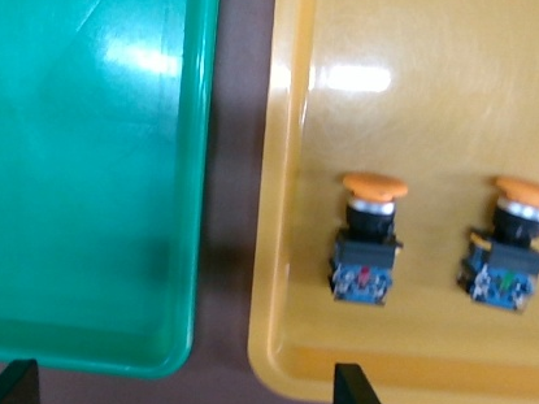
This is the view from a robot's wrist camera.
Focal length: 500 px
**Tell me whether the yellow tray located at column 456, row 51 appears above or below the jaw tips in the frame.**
Above.

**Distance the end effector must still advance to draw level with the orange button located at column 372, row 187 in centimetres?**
14.4 centimeters.

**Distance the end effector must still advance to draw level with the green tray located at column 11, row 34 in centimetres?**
17.5 centimeters.

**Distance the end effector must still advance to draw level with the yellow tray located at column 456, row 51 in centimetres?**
15.7 centimeters.

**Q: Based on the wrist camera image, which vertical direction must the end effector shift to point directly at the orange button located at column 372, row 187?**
Up.

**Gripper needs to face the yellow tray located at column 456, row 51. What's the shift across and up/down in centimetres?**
Right 15.5 centimeters, up 12.9 centimeters.

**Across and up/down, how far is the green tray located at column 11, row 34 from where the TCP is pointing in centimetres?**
Left 12.4 centimeters, up 14.2 centimeters.

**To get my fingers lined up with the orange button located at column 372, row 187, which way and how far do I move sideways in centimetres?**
Right 10.1 centimeters.

